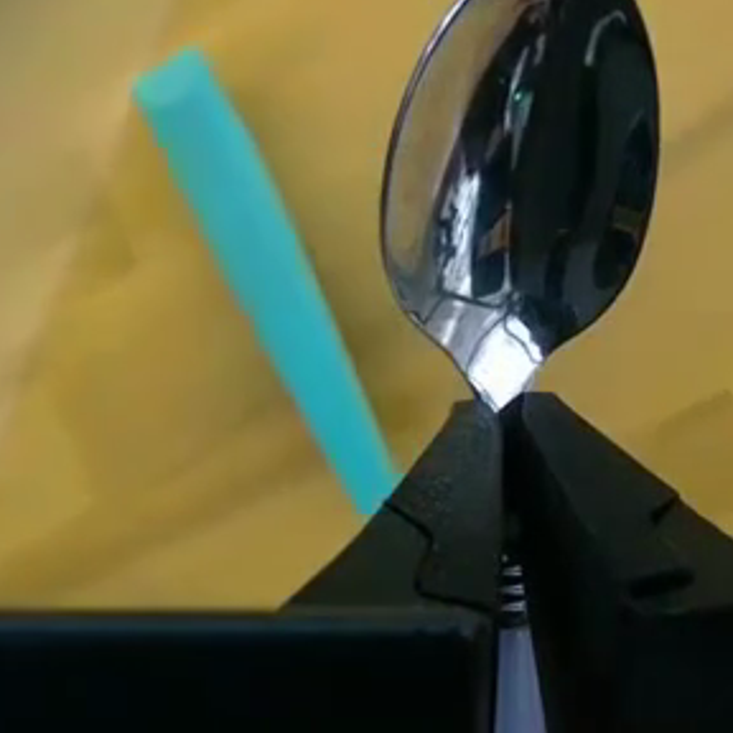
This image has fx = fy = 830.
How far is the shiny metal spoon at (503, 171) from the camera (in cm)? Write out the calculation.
Real size ≈ 3.7 cm
Opposite edges: (391, 149), (653, 201)
Apparent size = sqrt((653 - 391)^2 + (201 - 149)^2) = 267 px
Depth = focal length * real size / apparent size = 830 * 3.7 / 267 = 11.5 cm
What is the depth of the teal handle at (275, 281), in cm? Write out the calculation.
Real size ≈ 1.7 cm
Opposite edges: (236, 301), (312, 263)
Apparent size = sqrt((312 - 236)^2 + (301 - 263)^2) = 85 px
Depth = focal length * real size / apparent size = 830 * 1.7 / 85 = 16.6 cm
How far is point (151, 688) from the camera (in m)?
0.036
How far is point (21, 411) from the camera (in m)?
0.196
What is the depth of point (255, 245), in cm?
17.1
